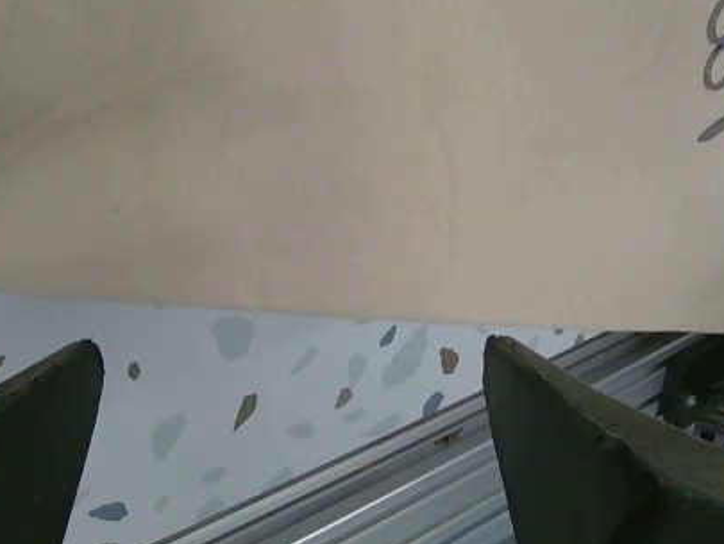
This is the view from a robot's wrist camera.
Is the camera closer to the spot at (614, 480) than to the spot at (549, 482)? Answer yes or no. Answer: yes
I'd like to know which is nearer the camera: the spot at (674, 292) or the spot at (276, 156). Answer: the spot at (276, 156)
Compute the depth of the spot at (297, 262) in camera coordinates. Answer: roughly 27.3cm
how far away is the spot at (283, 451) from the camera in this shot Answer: roughly 31.8cm
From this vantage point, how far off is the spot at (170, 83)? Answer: roughly 21.4cm
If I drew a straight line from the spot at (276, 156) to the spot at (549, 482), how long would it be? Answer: roughly 16.8cm
